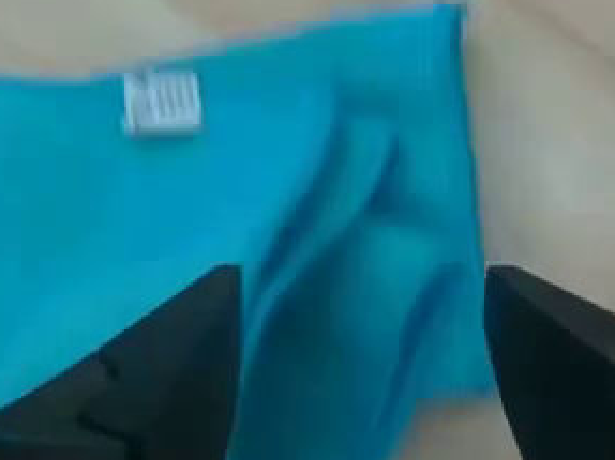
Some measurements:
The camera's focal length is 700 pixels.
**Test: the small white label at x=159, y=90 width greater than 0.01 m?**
yes

